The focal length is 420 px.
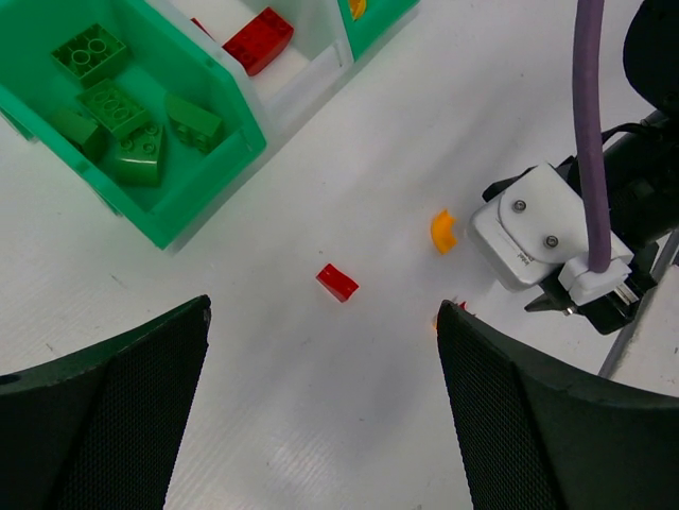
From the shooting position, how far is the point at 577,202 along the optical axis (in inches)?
6.81

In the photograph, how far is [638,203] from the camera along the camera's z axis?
0.209 metres

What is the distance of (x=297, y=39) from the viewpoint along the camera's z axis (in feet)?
1.280

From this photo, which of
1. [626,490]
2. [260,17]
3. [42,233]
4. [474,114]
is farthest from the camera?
[474,114]

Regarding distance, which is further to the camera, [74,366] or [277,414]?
[277,414]

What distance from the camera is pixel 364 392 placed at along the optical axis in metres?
0.343

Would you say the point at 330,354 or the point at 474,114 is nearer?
the point at 330,354

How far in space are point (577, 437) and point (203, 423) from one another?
0.979 feet

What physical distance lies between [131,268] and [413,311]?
23.7 cm

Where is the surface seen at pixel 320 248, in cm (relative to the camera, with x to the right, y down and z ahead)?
(-1.5, -0.8, 36.3)

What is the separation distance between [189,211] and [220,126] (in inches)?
2.99

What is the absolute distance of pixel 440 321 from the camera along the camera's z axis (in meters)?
0.145

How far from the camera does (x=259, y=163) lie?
0.367 meters

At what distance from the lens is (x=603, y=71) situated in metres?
0.502

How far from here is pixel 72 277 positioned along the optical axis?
31.0cm

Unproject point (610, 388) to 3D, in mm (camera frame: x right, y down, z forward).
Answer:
(49, 23, 74)

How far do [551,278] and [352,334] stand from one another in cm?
20.1

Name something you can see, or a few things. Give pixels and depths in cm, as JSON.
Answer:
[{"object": "red studded brick", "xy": [260, 40], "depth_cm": 36.9}]
